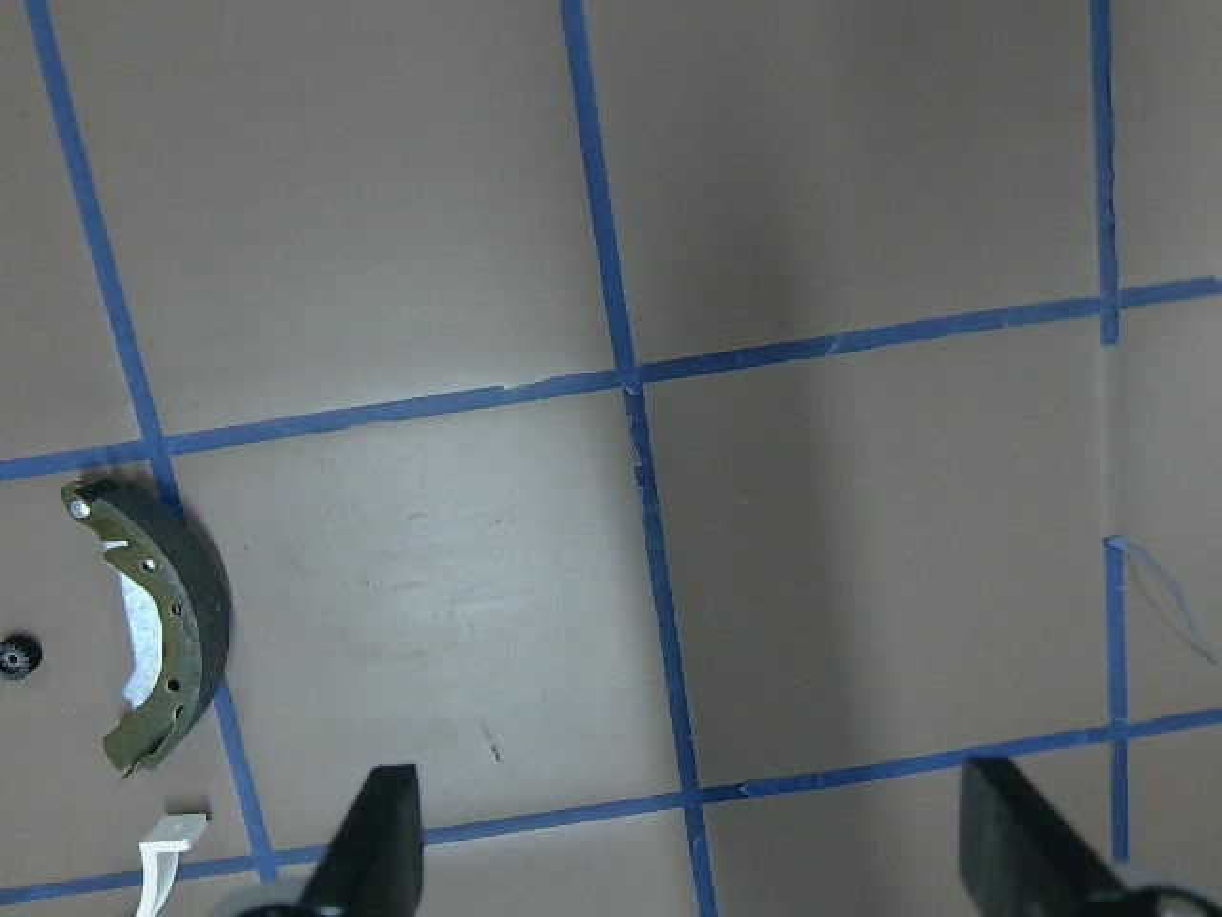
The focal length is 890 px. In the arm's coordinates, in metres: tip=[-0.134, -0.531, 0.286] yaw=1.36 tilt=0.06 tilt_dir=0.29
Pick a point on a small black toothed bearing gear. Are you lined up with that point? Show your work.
Small black toothed bearing gear: pixel (20, 650)
Where the gripper would land: (628, 480)
Error right in the picture ~ -0.320 m
Error up in the picture ~ -0.081 m
Picture right, in the arm's axes = (cos(yaw), sin(yaw)) = (cos(1.36), sin(1.36)) = (0.209, 0.978)
Picture up, in the arm's axes = (-sin(yaw), cos(yaw)) = (-0.978, 0.209)
Move = error right * picture right + error up * picture up = -0.320 * (0.209, 0.978) + (-0.081) * (-0.978, 0.209) = (0.012, -0.330) m
Goal = tip + move = (-0.134, -0.531) + (0.012, -0.330) = (-0.122, -0.861) m
Length of the move = sqrt(0.012**2 + (-0.330)**2) = 0.330 m
Lined up (within 0.02 m)? 0.330 >= 0.02, so no
